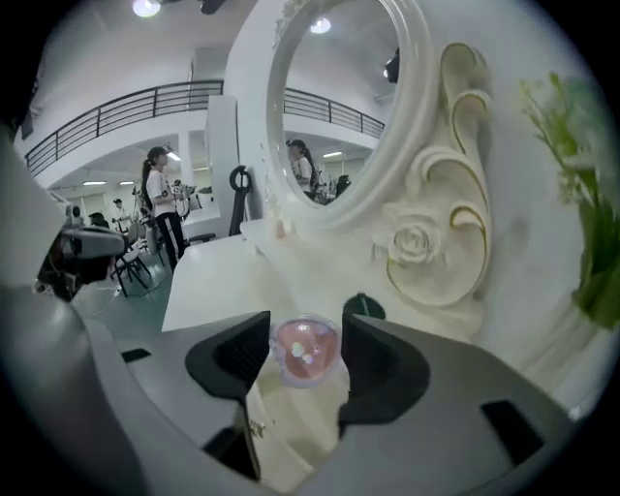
the spot at pixel <368, 228> depth from viewpoint: 22 cm.
distance from camera to the spot at pixel <401, 283>: 18 cm.
foreground pick, the spot at pixel <252, 139> vs the spot at pixel <367, 254>: The spot at pixel <367, 254>.
excess range of the spot at pixel <287, 250> relative to the spot at pixel <376, 294>: 16 cm.
the spot at pixel <214, 232> depth value: 124 cm.
